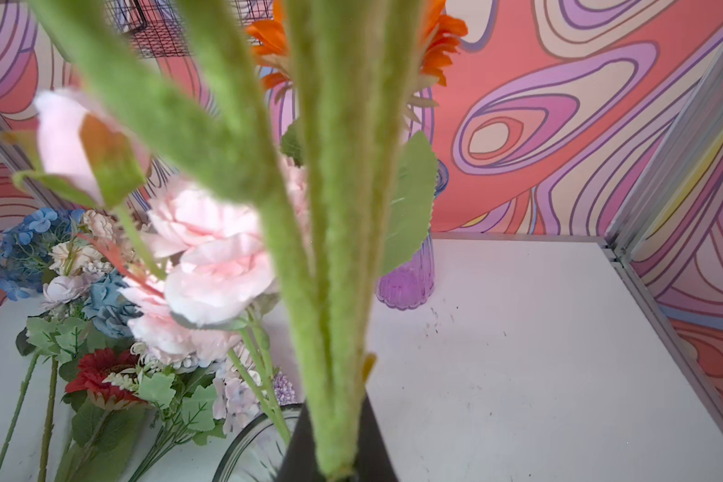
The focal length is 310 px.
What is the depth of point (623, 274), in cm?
52.0
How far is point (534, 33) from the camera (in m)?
0.414
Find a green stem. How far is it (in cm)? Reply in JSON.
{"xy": [24, 384], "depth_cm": 41.3}
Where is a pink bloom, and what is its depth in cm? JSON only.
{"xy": [64, 106], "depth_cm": 8.1}
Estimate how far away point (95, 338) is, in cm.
40.4
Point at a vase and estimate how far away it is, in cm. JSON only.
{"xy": [252, 460], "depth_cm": 20.4}
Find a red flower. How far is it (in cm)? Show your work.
Pixel: (100, 363)
Opposite edges: (101, 348), (105, 403)
Size in pixels = √((105 − 101)² + (403 − 348)²) = 55 px
Actual size ≈ 6.4 cm
Depth = focal length × actual size ÷ size in pixels = 310 × 6.4 ÷ 55 = 36.1 cm
